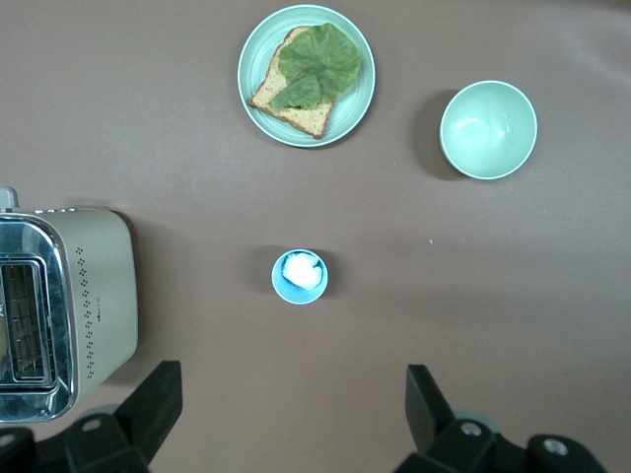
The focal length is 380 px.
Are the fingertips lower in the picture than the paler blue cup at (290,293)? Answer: Yes.
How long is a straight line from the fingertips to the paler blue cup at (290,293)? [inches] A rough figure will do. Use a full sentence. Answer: From the fingertips, the distance to the paler blue cup at (290,293) comes to 15 inches.
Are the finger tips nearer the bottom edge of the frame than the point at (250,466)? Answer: No.
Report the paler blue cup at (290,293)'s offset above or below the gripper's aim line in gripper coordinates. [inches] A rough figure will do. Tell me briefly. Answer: You'd move 2 inches down.
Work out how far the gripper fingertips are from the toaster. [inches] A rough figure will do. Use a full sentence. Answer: The gap from the gripper tips to the toaster is around 15 inches.
